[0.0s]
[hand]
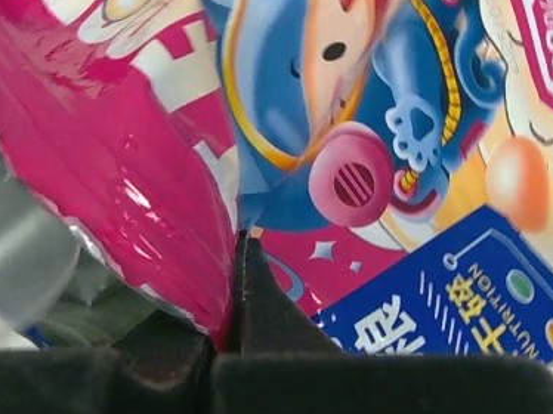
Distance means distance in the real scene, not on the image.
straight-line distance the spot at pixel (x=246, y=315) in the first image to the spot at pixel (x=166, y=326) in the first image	13 millimeters
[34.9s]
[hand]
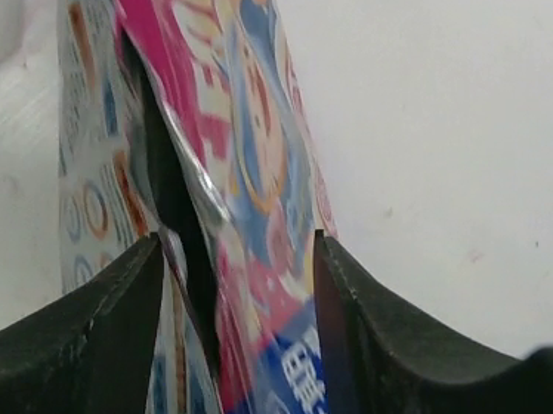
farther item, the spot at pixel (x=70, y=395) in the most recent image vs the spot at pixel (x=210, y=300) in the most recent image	the spot at pixel (x=210, y=300) in the most recent image
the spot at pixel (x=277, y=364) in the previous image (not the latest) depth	35 millimeters
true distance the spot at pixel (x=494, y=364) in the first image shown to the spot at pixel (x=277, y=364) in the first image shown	13 millimeters
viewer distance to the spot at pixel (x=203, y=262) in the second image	153 millimeters
